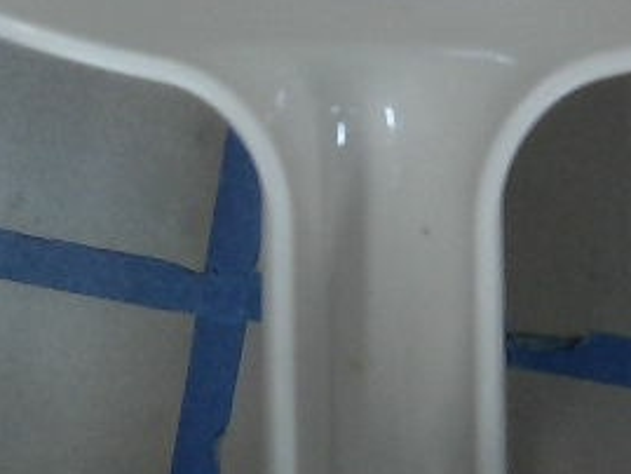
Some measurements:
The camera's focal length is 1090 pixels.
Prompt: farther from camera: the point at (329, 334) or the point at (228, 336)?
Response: the point at (228, 336)

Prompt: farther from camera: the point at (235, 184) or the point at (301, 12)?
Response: the point at (235, 184)

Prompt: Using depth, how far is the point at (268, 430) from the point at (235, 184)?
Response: Looks like 5cm.

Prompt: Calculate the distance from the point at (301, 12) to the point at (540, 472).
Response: It's about 11cm.

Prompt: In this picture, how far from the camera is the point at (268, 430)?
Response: Depth: 22cm.

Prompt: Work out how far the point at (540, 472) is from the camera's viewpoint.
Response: Close to 22cm.

